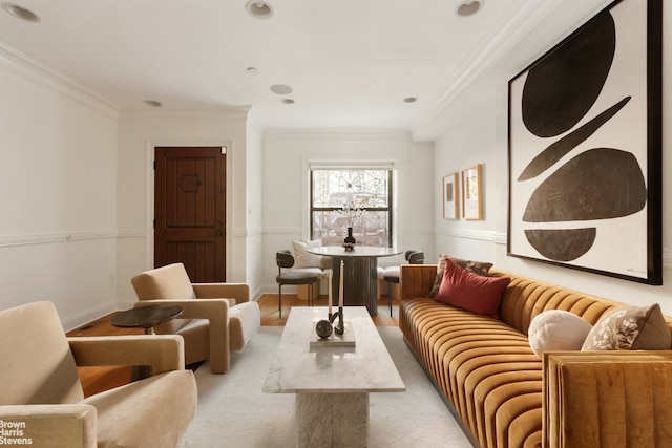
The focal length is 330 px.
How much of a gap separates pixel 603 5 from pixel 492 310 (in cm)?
212

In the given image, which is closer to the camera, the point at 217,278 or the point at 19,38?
the point at 19,38

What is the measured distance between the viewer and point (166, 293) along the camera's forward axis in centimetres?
270

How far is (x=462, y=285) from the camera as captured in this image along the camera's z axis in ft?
8.96

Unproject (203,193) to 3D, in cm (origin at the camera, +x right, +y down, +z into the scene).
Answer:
(-181, -42, 445)

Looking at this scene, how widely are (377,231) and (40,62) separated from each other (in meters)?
4.70

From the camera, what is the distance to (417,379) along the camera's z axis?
97.7 inches

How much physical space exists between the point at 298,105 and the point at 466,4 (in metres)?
2.43

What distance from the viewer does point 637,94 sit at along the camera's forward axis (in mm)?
1761

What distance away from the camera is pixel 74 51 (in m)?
2.94

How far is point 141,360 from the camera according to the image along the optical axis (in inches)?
65.9

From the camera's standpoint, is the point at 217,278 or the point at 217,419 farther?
the point at 217,278

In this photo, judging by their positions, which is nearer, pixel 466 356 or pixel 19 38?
pixel 466 356

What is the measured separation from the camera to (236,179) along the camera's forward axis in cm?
441

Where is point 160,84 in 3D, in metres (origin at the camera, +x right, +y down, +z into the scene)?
(-1.95, -1.55, 3.61)

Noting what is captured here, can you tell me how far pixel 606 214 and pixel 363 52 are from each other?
224 cm

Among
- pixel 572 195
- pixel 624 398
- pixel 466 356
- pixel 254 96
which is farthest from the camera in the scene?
pixel 254 96

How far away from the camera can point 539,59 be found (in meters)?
2.58

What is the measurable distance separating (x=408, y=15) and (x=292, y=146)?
3306mm

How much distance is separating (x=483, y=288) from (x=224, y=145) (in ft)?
11.9

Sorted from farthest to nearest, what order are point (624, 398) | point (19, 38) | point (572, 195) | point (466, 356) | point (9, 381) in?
point (19, 38)
point (572, 195)
point (466, 356)
point (9, 381)
point (624, 398)

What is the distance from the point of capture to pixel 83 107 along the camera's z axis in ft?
12.6

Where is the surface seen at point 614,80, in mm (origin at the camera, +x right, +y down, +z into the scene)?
(1620, -836, 1894)
